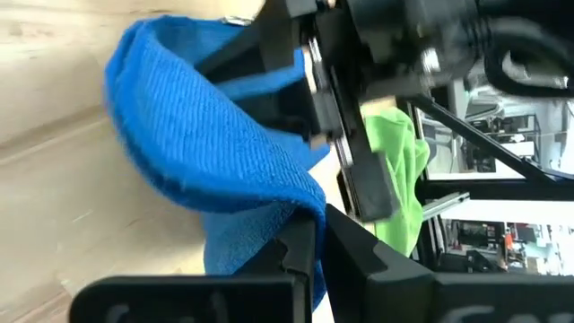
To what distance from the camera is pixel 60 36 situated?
0.135 m

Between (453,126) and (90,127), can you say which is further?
(453,126)

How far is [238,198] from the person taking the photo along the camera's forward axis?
0.091 m

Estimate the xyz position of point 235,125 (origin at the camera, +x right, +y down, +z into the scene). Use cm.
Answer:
(-1.9, -1.4, 10.4)

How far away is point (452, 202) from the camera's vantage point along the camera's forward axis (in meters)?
0.581

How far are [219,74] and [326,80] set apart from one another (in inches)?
2.46

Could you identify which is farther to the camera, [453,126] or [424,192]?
[424,192]

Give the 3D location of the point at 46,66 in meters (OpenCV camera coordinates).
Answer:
(-0.110, -0.044, 0.130)

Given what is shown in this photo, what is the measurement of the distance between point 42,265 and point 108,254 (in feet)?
0.086

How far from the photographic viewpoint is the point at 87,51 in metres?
0.143

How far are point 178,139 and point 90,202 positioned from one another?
7.9 centimetres

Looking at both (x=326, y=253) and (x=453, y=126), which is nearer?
(x=326, y=253)

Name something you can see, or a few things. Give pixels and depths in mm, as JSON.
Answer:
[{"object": "blue towel", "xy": [215, 161], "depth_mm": 95}]

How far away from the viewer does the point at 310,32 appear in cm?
15.2

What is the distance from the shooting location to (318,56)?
5.95 inches

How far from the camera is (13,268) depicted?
11.9cm

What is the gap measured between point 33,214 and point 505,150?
2.095ft

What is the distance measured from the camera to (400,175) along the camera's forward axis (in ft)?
1.612
